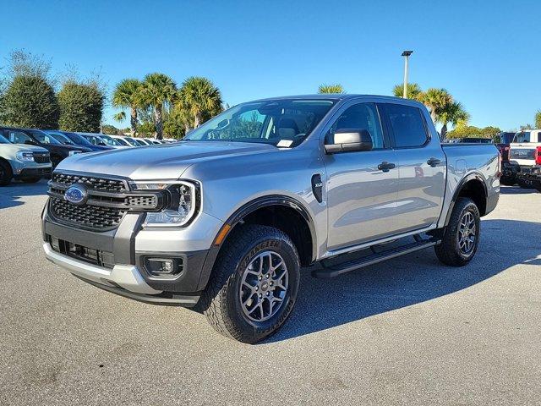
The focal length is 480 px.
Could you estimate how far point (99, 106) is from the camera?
116 feet

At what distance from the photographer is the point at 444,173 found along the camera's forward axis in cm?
522

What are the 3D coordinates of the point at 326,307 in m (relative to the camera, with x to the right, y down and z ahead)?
(0.50, 0.92, 4.23)

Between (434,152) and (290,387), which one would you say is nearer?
(290,387)

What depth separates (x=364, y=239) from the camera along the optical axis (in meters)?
4.32

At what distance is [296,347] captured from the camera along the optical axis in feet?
11.2

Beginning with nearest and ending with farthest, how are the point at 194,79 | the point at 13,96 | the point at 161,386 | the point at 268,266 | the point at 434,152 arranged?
the point at 161,386 < the point at 268,266 < the point at 434,152 < the point at 13,96 < the point at 194,79

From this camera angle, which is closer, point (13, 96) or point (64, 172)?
point (64, 172)

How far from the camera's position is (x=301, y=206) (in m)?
3.64

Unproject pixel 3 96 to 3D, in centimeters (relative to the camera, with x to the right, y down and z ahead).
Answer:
(-1607, -639, 2889)

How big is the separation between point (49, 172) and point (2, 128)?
7.64ft

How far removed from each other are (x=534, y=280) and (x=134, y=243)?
14.4ft

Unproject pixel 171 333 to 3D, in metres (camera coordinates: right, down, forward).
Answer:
(-0.74, 0.98, 3.60)

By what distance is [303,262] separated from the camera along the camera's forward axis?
3967 millimetres

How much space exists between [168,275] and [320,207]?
1.35 meters

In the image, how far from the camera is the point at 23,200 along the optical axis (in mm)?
10609

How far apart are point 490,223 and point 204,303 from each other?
7.23 meters

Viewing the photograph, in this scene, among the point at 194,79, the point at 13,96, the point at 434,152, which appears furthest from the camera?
the point at 194,79

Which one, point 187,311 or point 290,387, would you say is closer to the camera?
point 290,387

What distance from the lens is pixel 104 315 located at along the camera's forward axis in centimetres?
389

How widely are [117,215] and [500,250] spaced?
18.0 ft

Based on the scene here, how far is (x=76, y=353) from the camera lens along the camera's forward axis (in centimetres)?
323

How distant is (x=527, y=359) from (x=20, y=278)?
453 cm
